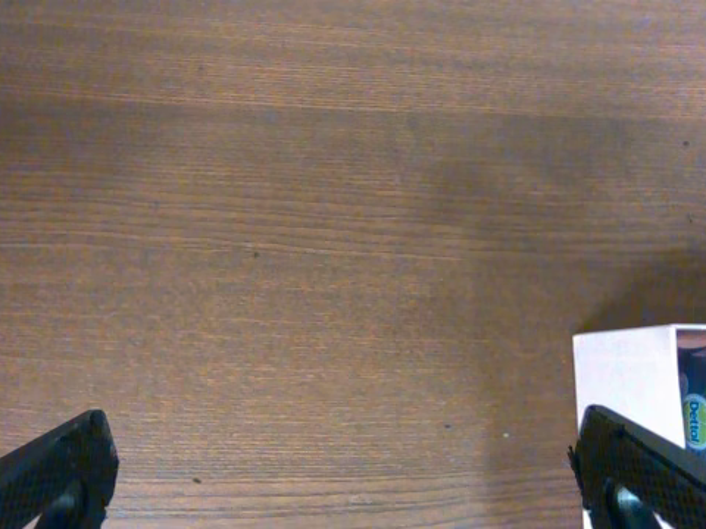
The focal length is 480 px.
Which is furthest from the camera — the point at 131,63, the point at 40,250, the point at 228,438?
the point at 131,63

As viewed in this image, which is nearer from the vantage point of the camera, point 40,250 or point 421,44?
point 40,250

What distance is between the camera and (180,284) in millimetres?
308

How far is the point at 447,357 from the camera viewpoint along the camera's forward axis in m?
0.302

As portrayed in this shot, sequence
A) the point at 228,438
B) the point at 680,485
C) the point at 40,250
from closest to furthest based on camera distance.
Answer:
the point at 680,485 → the point at 228,438 → the point at 40,250

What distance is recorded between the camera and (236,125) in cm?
33.2

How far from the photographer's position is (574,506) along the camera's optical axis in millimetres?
285

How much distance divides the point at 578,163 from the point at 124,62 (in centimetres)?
33.1

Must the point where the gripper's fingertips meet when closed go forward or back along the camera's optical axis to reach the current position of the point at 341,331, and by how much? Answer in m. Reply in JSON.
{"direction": "forward", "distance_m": 0.208}

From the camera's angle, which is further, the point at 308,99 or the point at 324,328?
the point at 308,99

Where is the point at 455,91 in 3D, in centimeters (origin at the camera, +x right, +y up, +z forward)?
(7.3, 12.4, 34.2)

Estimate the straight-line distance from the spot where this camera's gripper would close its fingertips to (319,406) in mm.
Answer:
206

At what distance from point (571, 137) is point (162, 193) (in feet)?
0.937

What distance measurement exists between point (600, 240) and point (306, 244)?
0.647 ft

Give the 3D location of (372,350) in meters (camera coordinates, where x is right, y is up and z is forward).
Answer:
(0.013, -0.054, 0.301)

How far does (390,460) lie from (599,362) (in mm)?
135

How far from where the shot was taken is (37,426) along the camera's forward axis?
287 mm

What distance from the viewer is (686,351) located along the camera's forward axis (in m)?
0.217

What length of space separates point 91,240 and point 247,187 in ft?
0.354

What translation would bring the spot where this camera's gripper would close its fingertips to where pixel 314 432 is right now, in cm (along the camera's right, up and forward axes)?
(-2.2, -6.9, 19.5)

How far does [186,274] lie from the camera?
0.309 m

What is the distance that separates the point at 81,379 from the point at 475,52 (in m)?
0.349

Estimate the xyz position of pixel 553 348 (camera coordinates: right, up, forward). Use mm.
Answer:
(128, -54, 304)

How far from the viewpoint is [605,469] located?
0.279ft

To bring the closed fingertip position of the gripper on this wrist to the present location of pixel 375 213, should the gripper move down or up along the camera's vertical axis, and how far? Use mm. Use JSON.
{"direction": "up", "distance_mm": 68}

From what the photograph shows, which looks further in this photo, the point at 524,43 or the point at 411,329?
the point at 524,43

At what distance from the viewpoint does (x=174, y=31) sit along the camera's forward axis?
34.7cm
